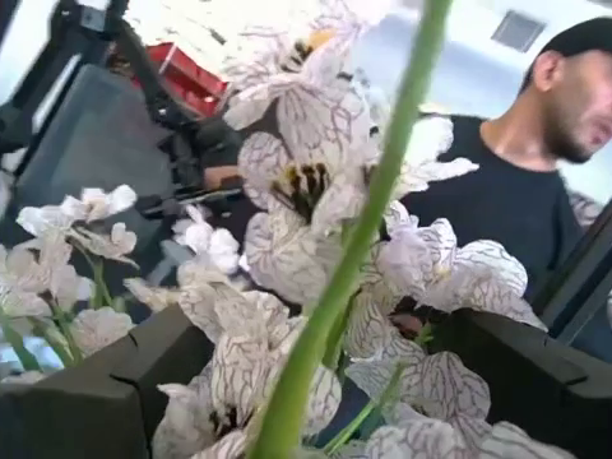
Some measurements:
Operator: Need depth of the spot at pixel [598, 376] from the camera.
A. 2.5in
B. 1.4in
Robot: A
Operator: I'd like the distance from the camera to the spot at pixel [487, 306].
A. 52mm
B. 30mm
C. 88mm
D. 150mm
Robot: C
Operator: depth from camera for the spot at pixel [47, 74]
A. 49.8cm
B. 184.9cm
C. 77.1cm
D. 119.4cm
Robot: C
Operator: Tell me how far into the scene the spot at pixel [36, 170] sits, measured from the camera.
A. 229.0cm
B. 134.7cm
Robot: B
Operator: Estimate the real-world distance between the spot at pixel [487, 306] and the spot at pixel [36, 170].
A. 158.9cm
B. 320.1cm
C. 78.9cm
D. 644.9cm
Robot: A
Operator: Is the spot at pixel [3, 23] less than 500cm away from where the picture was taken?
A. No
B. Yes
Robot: B
